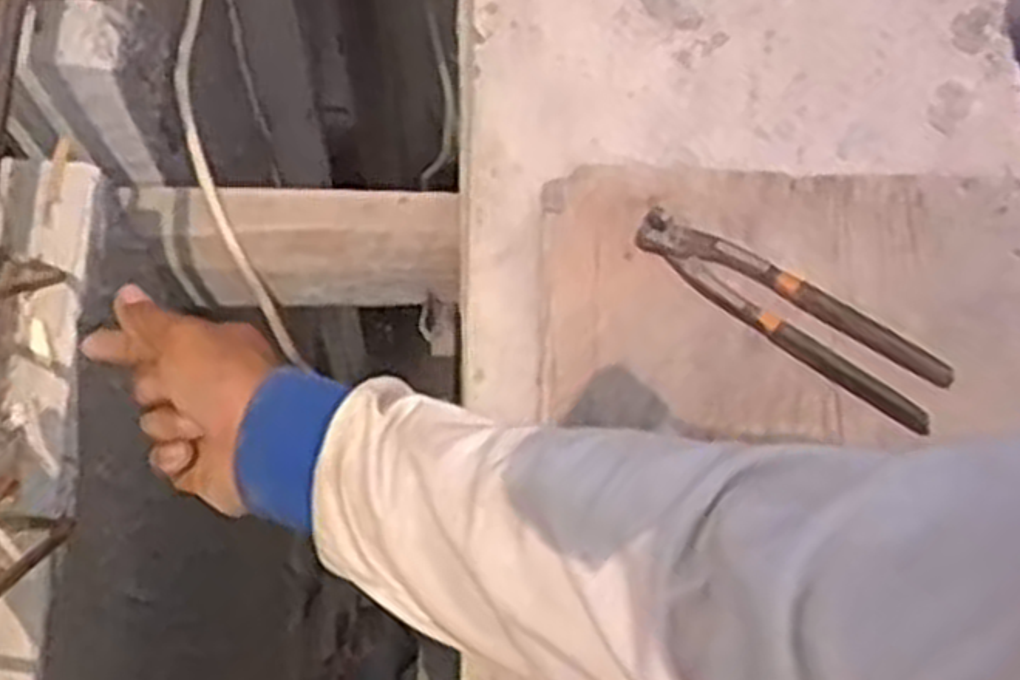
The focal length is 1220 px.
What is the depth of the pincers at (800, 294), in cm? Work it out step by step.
Edge pixels: (635, 233), (929, 417)
Actual size ≈ 22.5 cm
Size in pixels = √((929 - 635)² + (417 - 233)²) = 347 px
Distance = focal length × actual size / size in pixels = 1220 × 22.5 / 347 = 79.1 cm
